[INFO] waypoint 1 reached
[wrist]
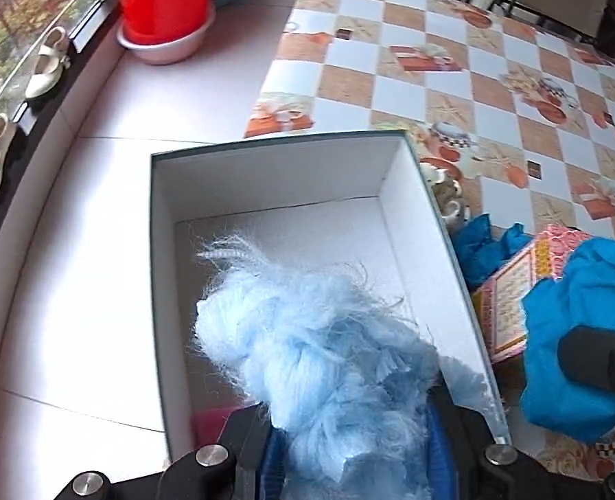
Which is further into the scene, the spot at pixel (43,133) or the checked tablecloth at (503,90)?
the spot at pixel (43,133)
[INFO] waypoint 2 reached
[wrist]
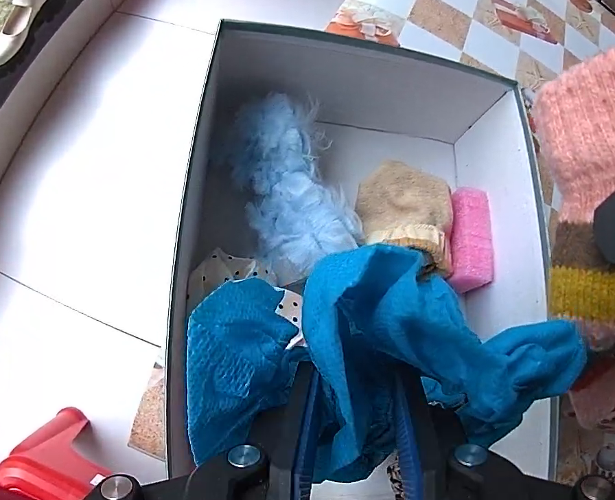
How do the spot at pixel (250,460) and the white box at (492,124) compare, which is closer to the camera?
the spot at pixel (250,460)
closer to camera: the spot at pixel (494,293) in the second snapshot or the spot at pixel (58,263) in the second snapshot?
the spot at pixel (494,293) in the second snapshot
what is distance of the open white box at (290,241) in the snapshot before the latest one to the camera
37.7 centimeters
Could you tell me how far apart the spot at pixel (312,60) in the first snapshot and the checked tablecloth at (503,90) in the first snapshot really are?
26.4 centimeters
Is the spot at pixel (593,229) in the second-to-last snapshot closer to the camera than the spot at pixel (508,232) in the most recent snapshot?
no
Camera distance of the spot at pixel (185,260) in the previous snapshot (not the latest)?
36.1 centimeters
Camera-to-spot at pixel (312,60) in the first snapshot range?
49.1 centimeters
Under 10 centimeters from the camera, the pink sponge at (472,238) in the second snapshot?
no
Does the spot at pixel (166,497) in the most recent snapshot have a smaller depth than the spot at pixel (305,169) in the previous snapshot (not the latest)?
yes
